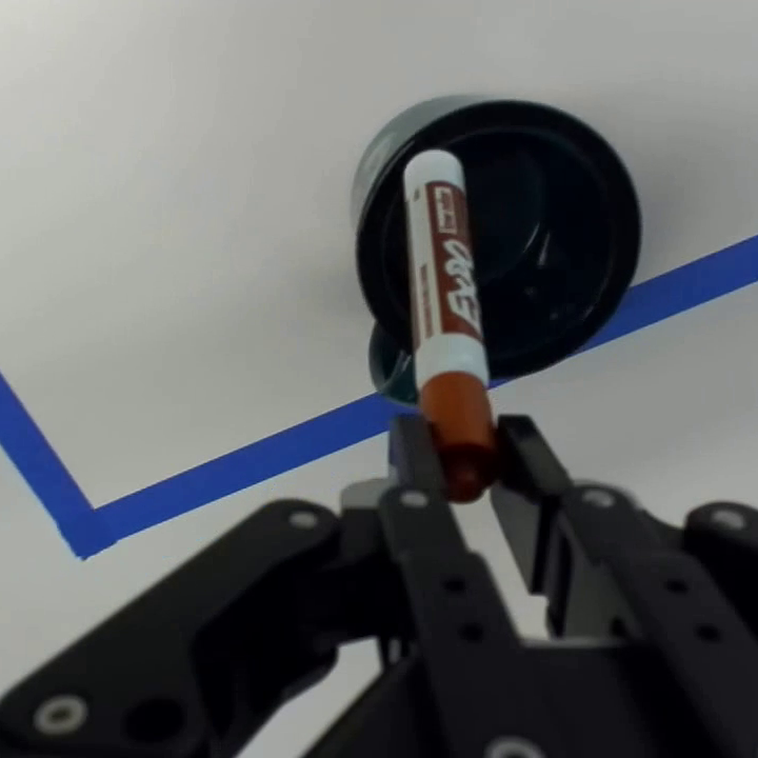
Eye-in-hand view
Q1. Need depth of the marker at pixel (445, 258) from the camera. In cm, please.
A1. 21 centimeters.

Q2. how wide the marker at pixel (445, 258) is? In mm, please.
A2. 18 millimeters.

